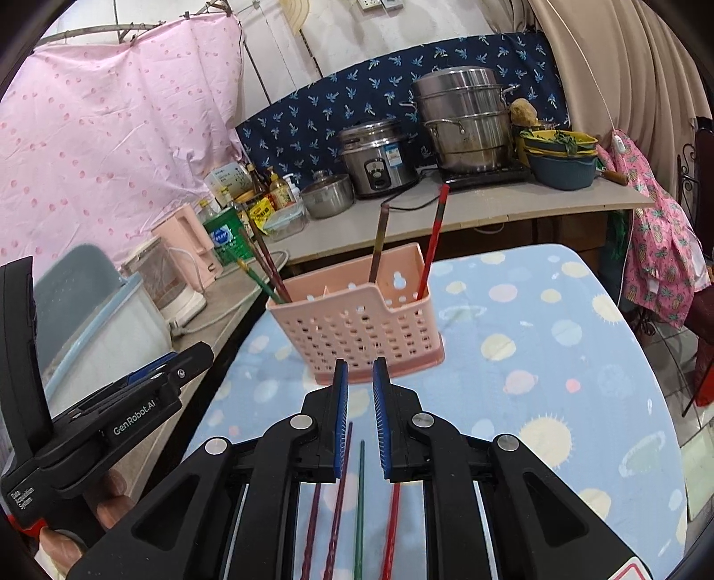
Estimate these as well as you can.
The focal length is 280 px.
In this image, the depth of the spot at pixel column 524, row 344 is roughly 310 mm.
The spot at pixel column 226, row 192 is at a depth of 908 mm.
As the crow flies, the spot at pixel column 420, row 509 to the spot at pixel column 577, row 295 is 366 mm.
